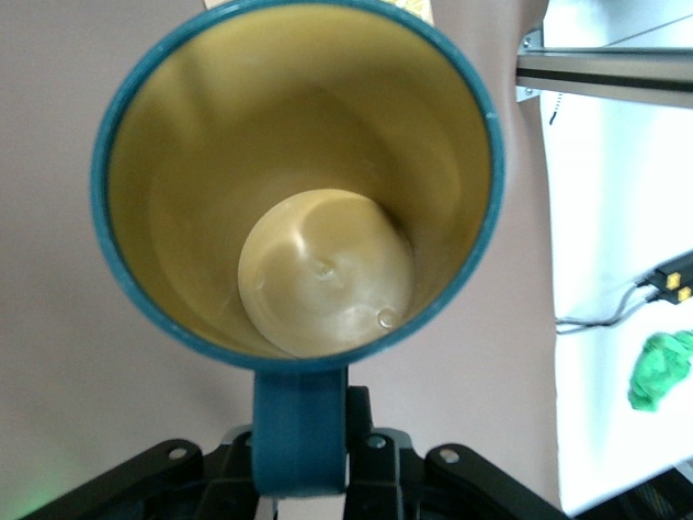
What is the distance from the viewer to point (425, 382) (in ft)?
2.547

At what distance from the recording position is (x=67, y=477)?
65.6cm

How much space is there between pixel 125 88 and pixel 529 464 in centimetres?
115.9

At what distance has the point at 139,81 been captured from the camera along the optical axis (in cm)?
9.4

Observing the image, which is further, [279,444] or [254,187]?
[254,187]

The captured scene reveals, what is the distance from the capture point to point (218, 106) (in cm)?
11.6

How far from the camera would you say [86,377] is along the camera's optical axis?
58.9 centimetres

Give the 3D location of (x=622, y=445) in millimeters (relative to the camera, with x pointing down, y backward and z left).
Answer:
(486, -1088, -721)

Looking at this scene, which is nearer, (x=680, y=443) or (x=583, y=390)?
(x=583, y=390)

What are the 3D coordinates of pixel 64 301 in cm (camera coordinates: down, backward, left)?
(5.2, -53.3, 35.5)

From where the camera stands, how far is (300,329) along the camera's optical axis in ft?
0.498

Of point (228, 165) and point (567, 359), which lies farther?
point (567, 359)

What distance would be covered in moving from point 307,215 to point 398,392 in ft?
2.182

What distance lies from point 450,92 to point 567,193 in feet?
2.183

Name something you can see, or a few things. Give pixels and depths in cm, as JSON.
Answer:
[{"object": "handle", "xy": [300, 430], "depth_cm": 9.8}, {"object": "cup", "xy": [298, 183], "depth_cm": 16.5}]

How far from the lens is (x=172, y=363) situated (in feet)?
2.019

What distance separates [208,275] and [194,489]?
61 mm

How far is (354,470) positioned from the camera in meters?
0.104
